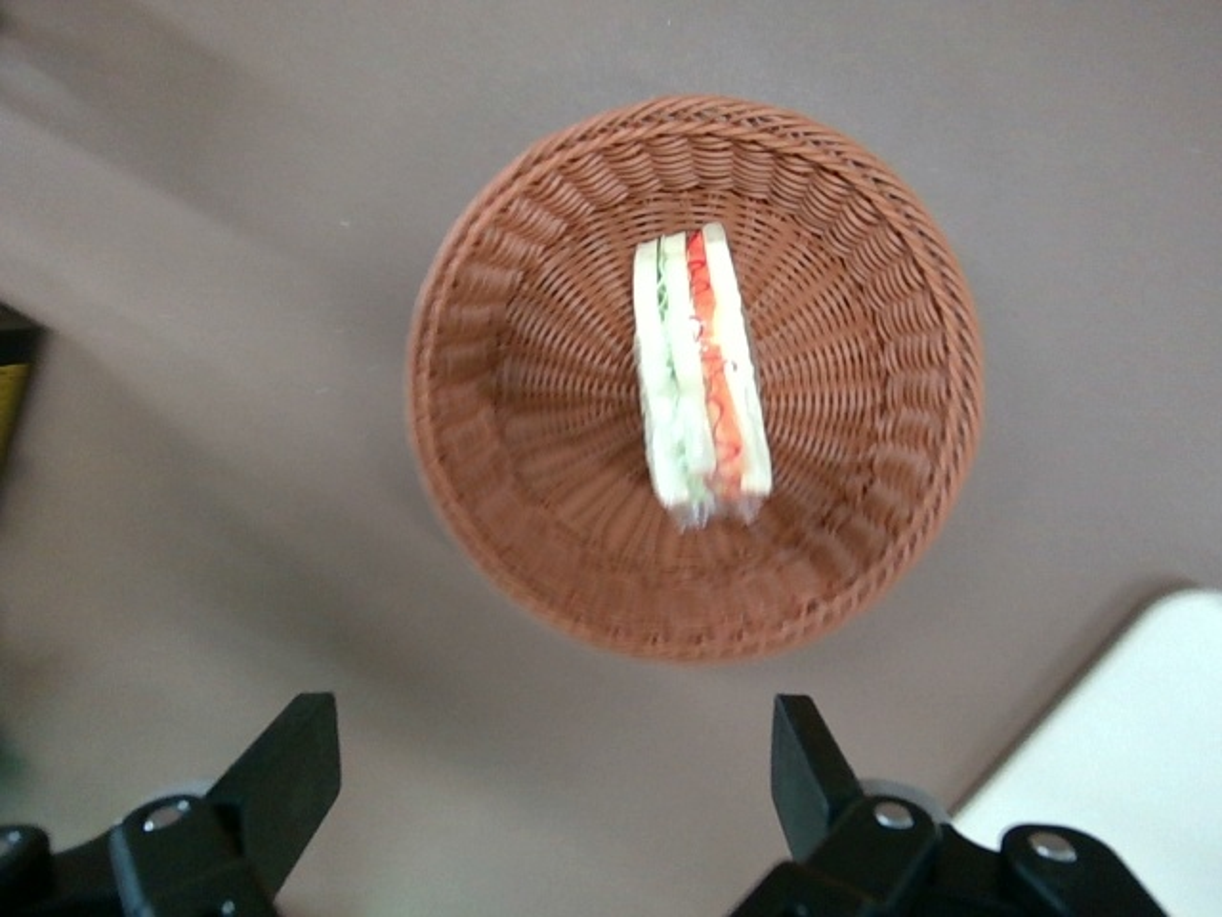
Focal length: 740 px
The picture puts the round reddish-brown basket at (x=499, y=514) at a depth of 433 mm.
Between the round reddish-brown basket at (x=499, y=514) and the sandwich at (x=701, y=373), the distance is 162 mm.
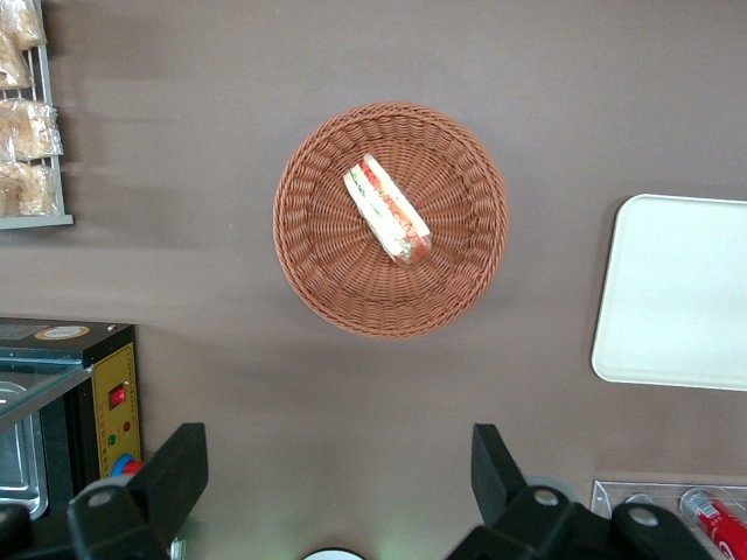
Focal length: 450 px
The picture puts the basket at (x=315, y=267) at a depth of 614 mm.
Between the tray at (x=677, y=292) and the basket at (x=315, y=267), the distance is 502 mm.
